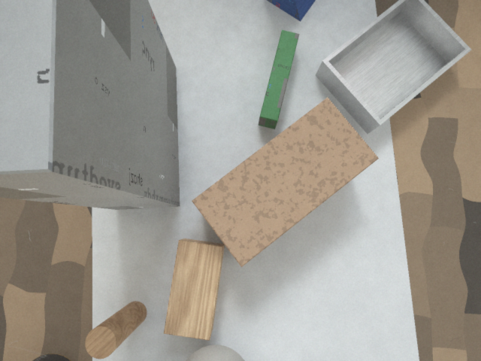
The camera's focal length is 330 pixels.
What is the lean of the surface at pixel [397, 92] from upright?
Roughly 90°.

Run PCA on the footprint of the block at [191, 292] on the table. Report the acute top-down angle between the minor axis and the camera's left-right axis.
Roughly 9°.

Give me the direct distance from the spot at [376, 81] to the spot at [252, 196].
Roughly 7.0 inches.

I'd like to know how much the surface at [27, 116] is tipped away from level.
Roughly 0°.

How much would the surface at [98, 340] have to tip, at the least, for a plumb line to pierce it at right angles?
Roughly 0°.

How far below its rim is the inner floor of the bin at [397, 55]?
Roughly 1.0 inches.

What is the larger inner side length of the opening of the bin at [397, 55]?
Roughly 4.0 inches.

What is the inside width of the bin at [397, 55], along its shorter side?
Roughly 2.7 inches.

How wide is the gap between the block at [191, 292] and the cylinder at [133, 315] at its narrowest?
Roughly 0.9 inches.

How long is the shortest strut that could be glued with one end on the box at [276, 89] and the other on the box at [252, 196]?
Roughly 0.6 inches.

